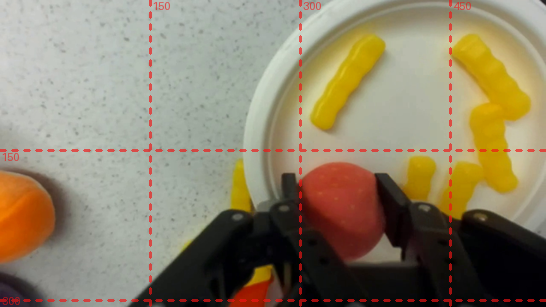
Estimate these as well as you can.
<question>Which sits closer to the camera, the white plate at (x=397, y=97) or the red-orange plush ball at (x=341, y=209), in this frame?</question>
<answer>the red-orange plush ball</answer>
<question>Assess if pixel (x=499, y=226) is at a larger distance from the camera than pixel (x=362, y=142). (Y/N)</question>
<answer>N</answer>
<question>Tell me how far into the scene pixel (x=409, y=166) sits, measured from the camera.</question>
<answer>approximately 17.7 cm</answer>
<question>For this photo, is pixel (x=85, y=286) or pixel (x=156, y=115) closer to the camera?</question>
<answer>pixel (x=156, y=115)</answer>
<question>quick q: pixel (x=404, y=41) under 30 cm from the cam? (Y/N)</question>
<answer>Y</answer>
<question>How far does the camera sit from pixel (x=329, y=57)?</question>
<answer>approximately 15.7 cm</answer>
